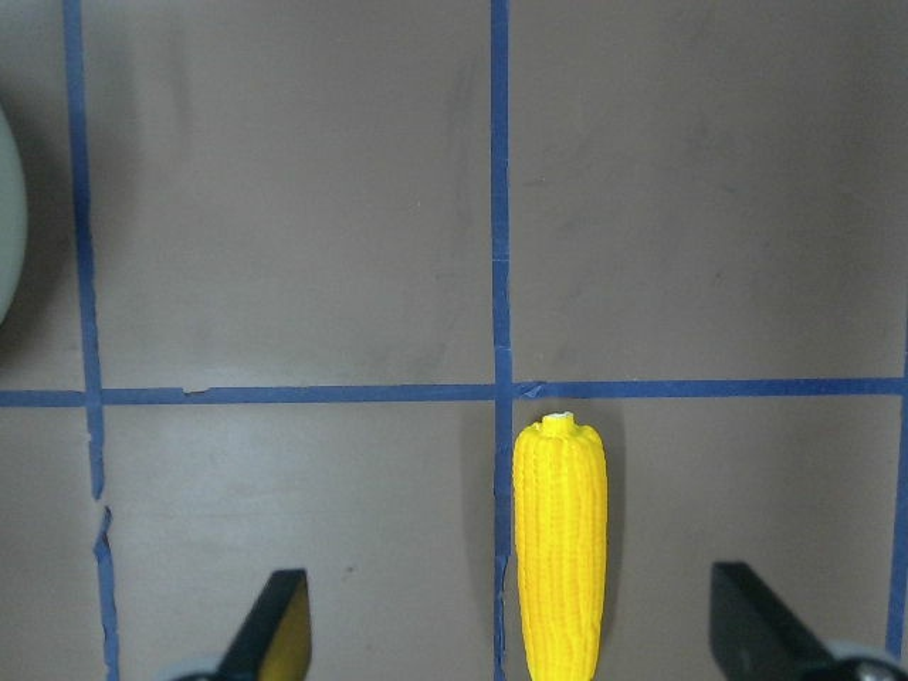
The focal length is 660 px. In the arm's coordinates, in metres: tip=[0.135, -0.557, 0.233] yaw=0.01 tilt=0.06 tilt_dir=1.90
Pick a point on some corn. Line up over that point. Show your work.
Corn: pixel (559, 454)
Going straight down, the gripper lands at: (488, 422)
Gap right in the picture ~ 0.036 m
Gap up in the picture ~ -0.010 m
Picture right, in the arm's axes = (cos(yaw), sin(yaw)) = (cos(0.01), sin(0.01)) = (1.000, 0.010)
Picture up, in the arm's axes = (-sin(yaw), cos(yaw)) = (-0.010, 1.000)
Move = gap right * picture right + gap up * picture up = 0.036 * (1.000, 0.010) + (-0.010) * (-0.010, 1.000) = (0.036, -0.010) m
Goal = tip + move = (0.135, -0.557) + (0.036, -0.010) = (0.171, -0.567) m
Distance to move = sqrt(0.036**2 + (-0.010)**2) = 0.037 m
Lined up before the move (within 0.02 m)? 0.037 >= 0.02, so no
